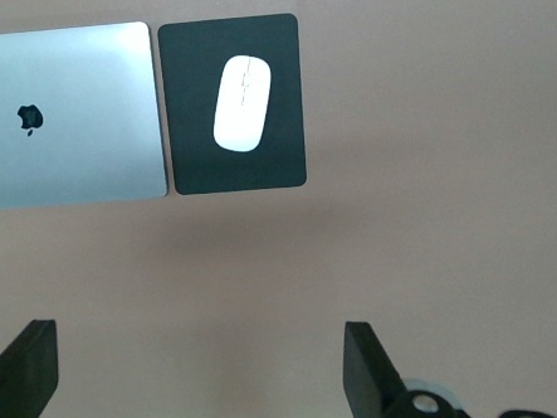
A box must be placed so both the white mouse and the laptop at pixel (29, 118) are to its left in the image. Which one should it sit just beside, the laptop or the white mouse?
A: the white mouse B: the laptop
A
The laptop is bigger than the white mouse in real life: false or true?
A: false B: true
B
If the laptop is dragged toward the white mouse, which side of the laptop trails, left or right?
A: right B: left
B
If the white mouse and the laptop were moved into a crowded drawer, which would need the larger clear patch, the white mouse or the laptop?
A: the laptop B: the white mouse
A
